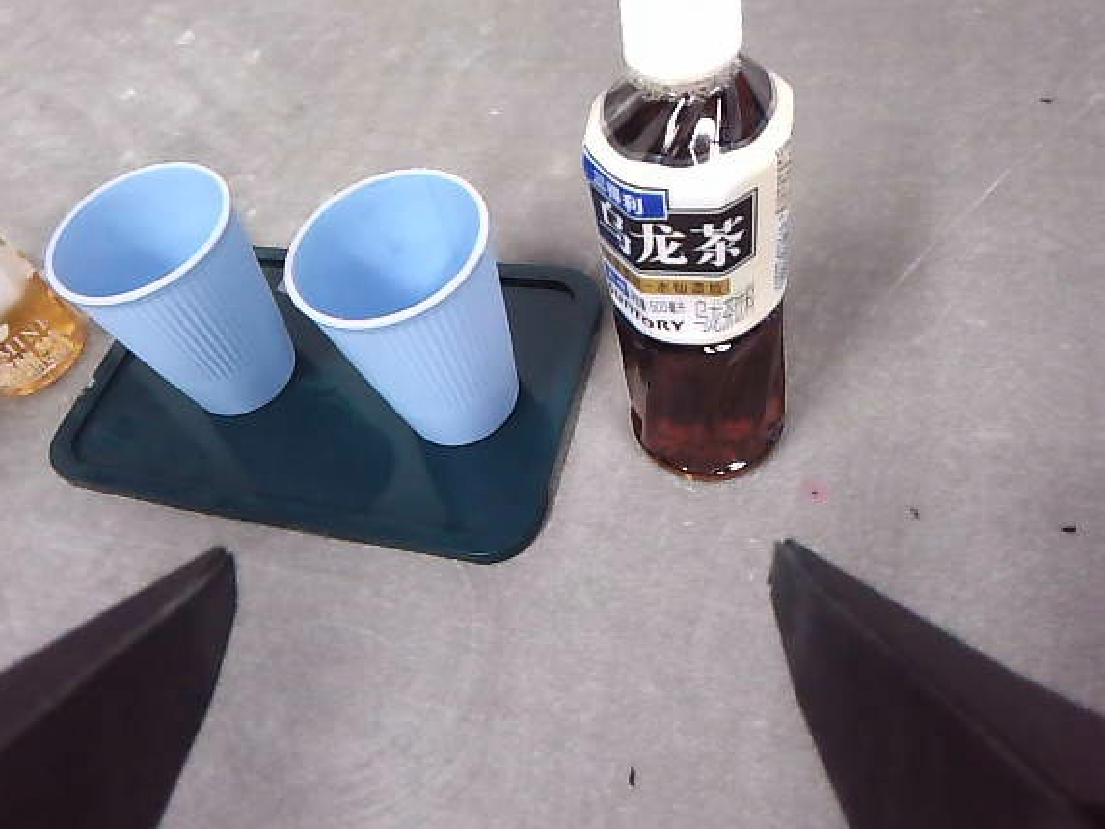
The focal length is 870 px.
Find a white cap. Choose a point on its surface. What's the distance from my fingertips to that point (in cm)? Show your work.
Where the fingertips would meet: pixel (510, 571), depth ≈ 12.3 cm
White cap: pixel (683, 0), depth ≈ 22.1 cm
Forward = object depth - fingertip depth = 22.1 - 12.3 = 9.8 cm
Right of the fingertips ≈ 4.5 cm
Down from the fingertips ≈ -12.1 cm
Straight-line distance = √(forward² + right² + down²) = √(9.8² + 4.5² + (-12.1)²) = 16.2 cm
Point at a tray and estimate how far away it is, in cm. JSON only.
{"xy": [323, 461], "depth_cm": 41.0}
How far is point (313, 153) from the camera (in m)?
0.556
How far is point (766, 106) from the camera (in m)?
0.238
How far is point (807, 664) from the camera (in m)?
0.110
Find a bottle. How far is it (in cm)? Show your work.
Location: (687, 155)
Opposite edges: (594, 214), (787, 219)
Span in the image = √((787 - 594)² + (219 - 214)²) = 193 px
Actual span ≈ 5.6 cm
Distance from the camera = focal length × actual span / span in the image = 870 × 5.6 / 193 = 25.2 cm
